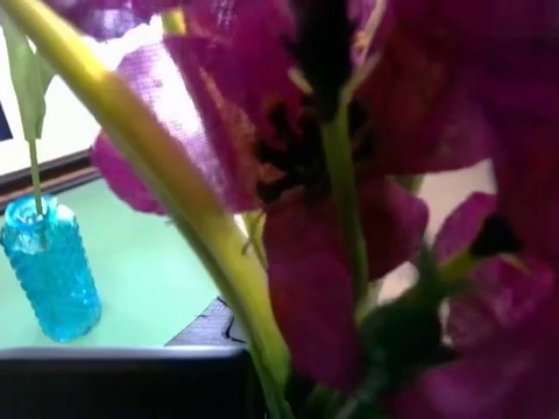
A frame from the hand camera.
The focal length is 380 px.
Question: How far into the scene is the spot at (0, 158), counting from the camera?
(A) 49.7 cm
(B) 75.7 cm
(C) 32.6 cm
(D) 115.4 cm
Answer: (A)

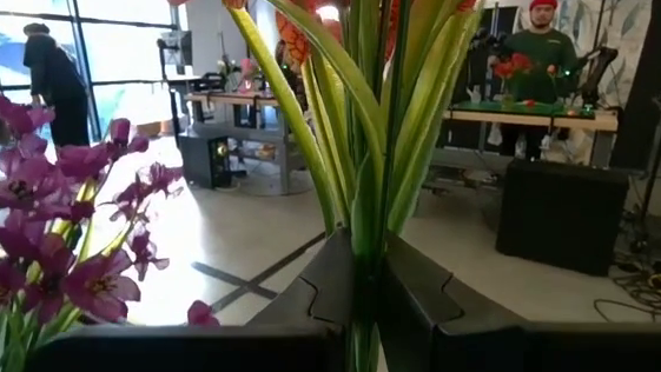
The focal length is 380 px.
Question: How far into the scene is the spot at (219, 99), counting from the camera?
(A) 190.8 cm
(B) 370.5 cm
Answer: (B)

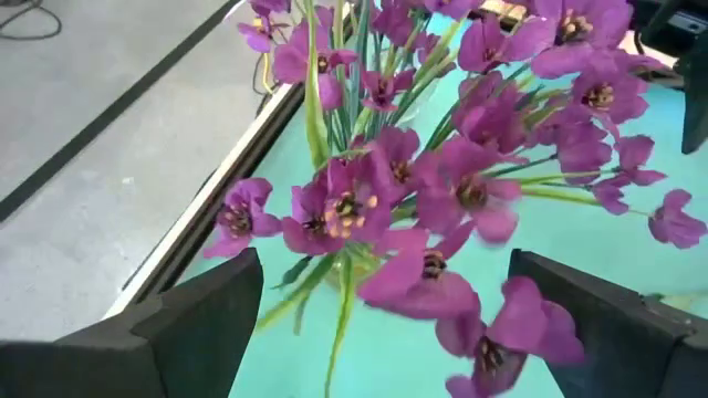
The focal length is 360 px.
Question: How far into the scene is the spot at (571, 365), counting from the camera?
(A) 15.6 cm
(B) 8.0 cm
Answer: (B)

